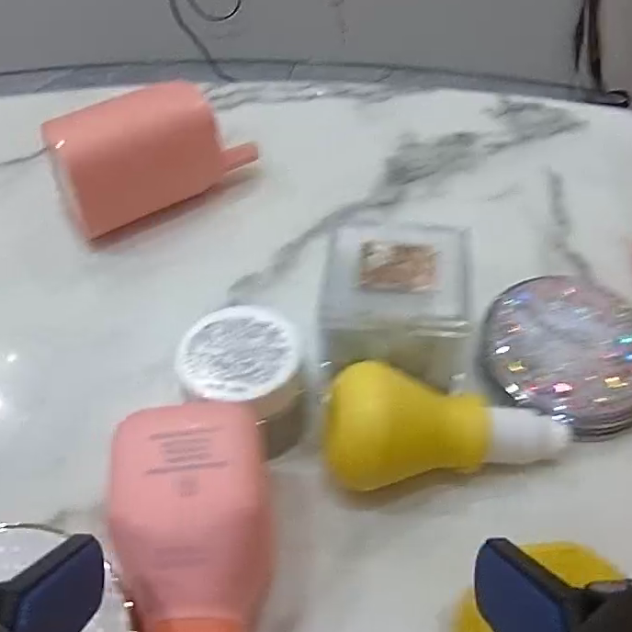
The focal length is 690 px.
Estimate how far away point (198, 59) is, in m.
1.295
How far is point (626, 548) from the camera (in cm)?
19.8
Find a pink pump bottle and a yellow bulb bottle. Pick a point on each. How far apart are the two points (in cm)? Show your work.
Pink pump bottle: pixel (187, 471), depth ≈ 17.9 cm
Yellow bulb bottle: pixel (391, 430), depth ≈ 19.4 cm
Gap across the image ≈ 5.6 cm
Depth gap = 19.4 - 17.9 = 1.5 cm
Total distance = sqrt(gap across the image^2 + depth gap^2) = sqrt(5.6^2 + 1.5^2) = 5.8 cm
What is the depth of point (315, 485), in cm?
22.2
